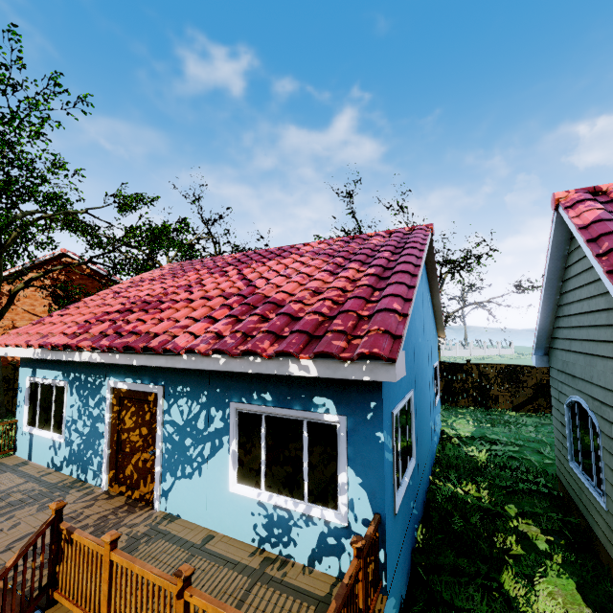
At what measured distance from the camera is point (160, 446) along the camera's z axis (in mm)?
5699

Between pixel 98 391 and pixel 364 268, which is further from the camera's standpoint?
pixel 98 391

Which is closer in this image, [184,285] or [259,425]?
[259,425]

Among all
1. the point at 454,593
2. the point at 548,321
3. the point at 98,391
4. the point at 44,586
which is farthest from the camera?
the point at 548,321

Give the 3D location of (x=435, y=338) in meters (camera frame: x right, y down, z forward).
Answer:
(4.96, 1.23, 11.80)

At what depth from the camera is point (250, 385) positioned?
16.2 feet

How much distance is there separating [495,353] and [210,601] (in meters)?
65.4

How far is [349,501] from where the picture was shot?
407cm

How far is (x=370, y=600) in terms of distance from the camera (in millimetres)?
3449

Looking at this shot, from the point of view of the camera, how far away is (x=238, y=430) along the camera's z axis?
500 centimetres

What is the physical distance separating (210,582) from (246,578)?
0.47 m

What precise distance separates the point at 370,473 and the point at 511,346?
66712 mm

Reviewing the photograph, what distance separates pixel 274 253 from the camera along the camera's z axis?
962 cm

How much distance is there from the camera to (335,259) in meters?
7.17

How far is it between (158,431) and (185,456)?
762 millimetres

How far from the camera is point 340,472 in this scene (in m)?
4.15

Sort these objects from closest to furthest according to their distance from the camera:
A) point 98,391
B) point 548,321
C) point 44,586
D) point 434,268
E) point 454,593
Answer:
point 44,586
point 454,593
point 98,391
point 548,321
point 434,268

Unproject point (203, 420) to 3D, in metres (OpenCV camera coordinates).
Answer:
(-1.79, 1.99, 5.32)

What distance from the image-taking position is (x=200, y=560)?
14.4 ft

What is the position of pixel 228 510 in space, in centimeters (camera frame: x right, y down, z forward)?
(-126, 328, 495)

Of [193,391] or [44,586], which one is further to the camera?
[193,391]

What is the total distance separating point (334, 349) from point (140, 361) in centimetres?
359

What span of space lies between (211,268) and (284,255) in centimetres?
254
